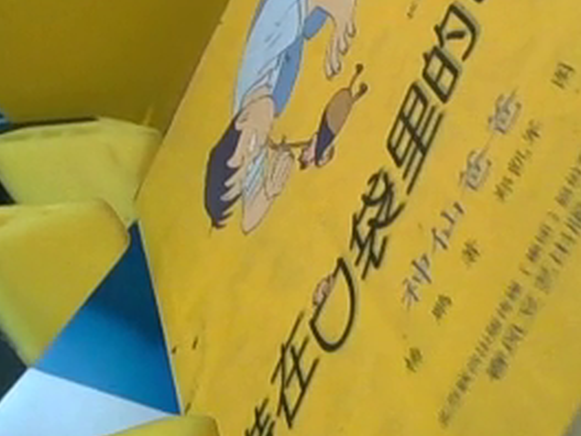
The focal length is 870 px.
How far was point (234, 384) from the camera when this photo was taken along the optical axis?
0.174m

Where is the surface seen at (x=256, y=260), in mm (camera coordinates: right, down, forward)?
(-7, 9, 184)

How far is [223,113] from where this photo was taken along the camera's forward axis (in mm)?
243

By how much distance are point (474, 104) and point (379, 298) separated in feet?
0.111

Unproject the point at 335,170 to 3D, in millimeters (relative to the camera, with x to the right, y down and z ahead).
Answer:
(9, -9, 165)

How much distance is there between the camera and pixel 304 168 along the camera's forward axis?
17.8 cm

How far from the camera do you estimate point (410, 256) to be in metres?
0.133

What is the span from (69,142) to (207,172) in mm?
76

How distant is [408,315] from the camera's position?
129 millimetres

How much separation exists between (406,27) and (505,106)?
0.043 m

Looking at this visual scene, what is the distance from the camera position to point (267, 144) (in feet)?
0.669

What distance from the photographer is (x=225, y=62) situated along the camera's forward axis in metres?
0.258

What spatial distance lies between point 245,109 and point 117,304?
58.2 centimetres

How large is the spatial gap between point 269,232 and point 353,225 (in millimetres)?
35

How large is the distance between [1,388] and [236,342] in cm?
7.5

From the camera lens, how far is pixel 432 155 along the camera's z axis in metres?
0.136

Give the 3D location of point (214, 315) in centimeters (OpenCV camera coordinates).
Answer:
(-1.6, 2.1, 19.6)

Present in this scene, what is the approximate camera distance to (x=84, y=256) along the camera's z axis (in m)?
0.228

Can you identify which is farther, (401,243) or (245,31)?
(245,31)
